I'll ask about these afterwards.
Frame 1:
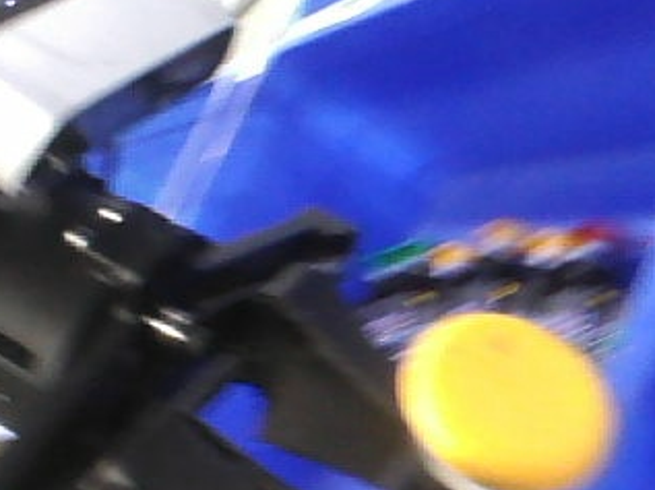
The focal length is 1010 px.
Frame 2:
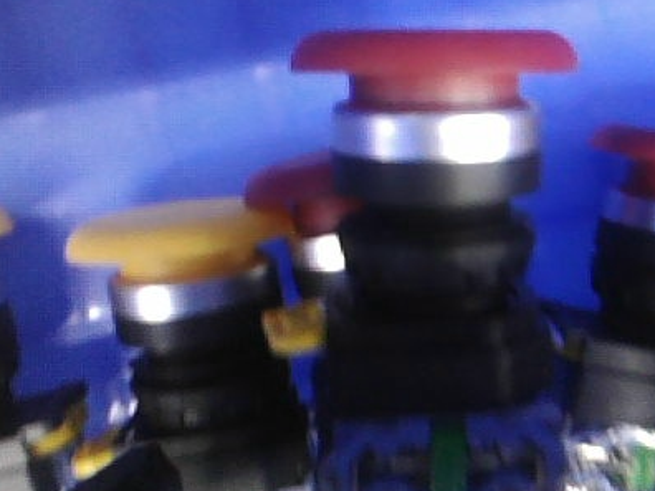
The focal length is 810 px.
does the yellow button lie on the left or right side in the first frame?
right
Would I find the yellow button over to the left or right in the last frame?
left
